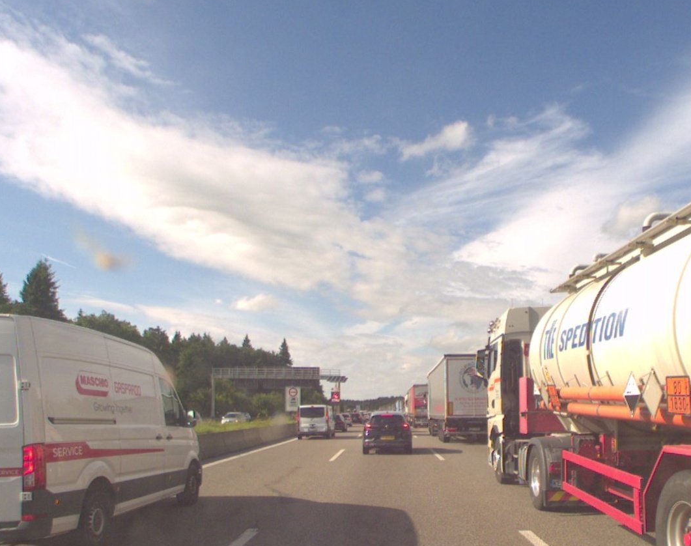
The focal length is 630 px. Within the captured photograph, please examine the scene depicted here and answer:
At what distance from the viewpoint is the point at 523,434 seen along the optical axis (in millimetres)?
12525

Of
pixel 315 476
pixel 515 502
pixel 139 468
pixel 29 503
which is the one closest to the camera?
pixel 29 503

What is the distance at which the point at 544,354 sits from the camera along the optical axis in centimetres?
945

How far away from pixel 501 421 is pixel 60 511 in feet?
28.3

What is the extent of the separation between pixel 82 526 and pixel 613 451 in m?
6.53

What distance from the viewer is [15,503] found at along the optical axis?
5.46 meters

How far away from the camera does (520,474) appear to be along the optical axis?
34.7 feet

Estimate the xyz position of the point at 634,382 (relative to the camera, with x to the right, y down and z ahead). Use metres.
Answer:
(2.63, 0.97, 5.51)

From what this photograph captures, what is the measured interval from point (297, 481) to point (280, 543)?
22.7 ft

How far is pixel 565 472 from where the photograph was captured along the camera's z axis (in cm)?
817

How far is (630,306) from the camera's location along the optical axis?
6.25 meters

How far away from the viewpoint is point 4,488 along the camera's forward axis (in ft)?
18.0

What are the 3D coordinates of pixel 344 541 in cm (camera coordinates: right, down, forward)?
(-1, 307, 692)

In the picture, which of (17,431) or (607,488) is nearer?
(17,431)

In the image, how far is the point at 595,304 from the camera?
298 inches

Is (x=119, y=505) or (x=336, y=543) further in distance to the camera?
(x=119, y=505)

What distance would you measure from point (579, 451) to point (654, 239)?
8.89 feet

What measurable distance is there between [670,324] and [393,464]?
1325cm

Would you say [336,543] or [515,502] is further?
[515,502]

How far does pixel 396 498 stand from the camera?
1052 centimetres

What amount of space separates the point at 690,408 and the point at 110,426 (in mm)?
6199

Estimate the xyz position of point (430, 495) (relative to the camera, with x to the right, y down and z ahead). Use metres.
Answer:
(1.54, 3.92, 10.72)

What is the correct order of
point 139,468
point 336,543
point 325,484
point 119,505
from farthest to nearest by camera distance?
point 325,484 > point 139,468 > point 119,505 > point 336,543
